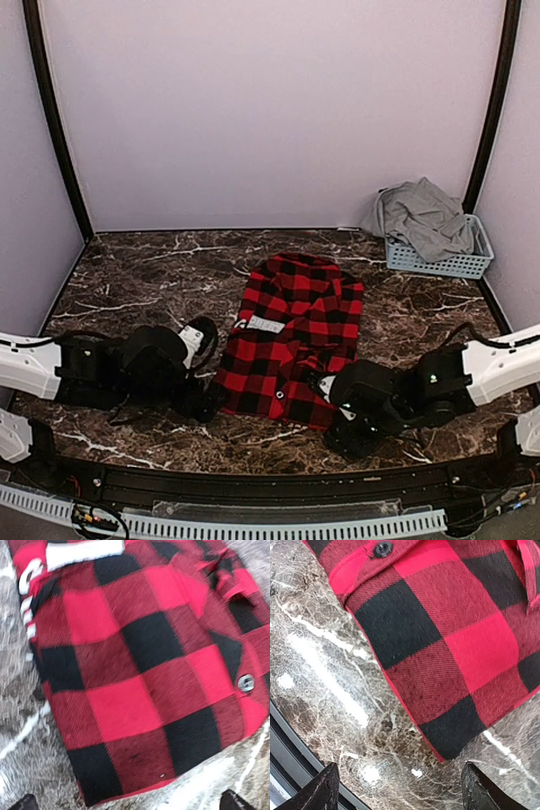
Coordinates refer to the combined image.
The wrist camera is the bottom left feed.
> Please tell me the depth of the hem @ 144,789 as seen from the camera. A rough figure will do.
15 cm
> Please tell me the depth of the spot at pixel 99,642 as seen from the camera. A rough figure will do.
17 cm
> Please tell me the depth of the spot at pixel 88,609 as seen from the camera. A rough figure will do.
17 cm
> Please tell me the depth of the spot at pixel 142,751 as seen from the camera. A rough figure will do.
15 cm
> Please tell me the depth of the spot at pixel 188,599 as seen from the camera. A rough figure will do.
18 cm
> Please tell me the depth of the spot at pixel 92,757 as seen from the camera. A rough figure will do.
14 cm
> what is distance of the spot at pixel 44,619 to the camera
A rough figure will do.
17 cm
> distance camera the spot at pixel 64,635
A rough figure will do.
17 cm
